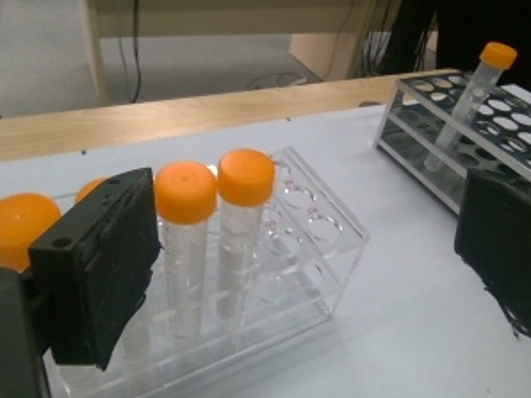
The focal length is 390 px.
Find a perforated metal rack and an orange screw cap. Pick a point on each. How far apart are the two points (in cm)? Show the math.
Perforated metal rack: at (515, 141), depth ≈ 28.4 cm
Orange screw cap: at (245, 168), depth ≈ 13.7 cm
Offset across the image ≈ 19.3 cm
Depth offset = 28.4 - 13.7 = 14.7 cm
Straight-line distance = sqrt(offset across the image^2 + depth offset^2) = sqrt(19.3^2 + 14.7^2) = 24.3 cm
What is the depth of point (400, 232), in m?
0.30
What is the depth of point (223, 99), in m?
0.47
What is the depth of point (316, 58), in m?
2.04
